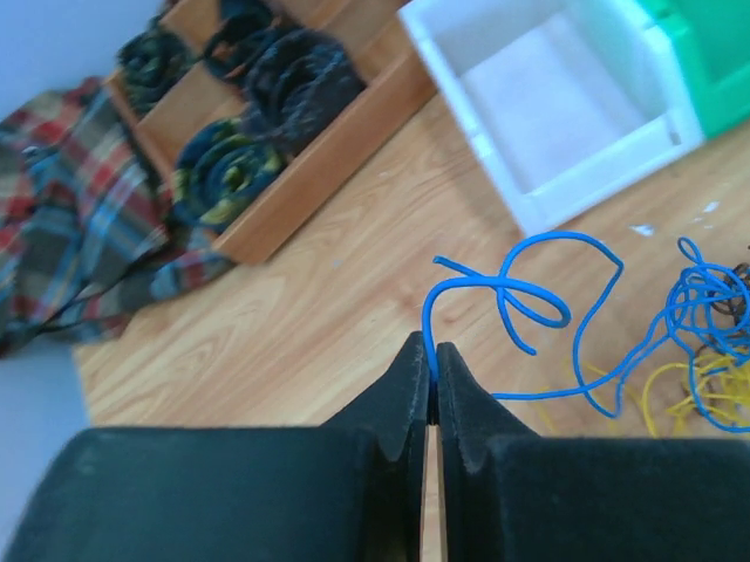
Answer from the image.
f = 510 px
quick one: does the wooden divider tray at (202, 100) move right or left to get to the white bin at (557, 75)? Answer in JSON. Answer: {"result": "right"}
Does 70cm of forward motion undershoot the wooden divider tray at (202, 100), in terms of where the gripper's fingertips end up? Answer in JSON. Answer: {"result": false}
